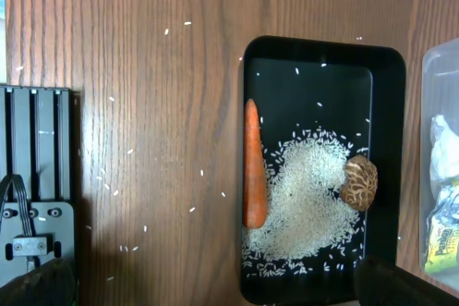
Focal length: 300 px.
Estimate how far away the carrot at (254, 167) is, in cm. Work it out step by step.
Real span ≈ 12.7 cm
Edge pixels: (254, 227), (256, 106)
Span in the image = √((256 - 254)² + (227 - 106)²) = 121 px
Distance from the camera = focal length · real span / span in the image = 300 · 12.7 / 121 = 31.5 cm
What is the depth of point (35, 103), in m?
0.269
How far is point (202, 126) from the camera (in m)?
0.321
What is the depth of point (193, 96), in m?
0.316
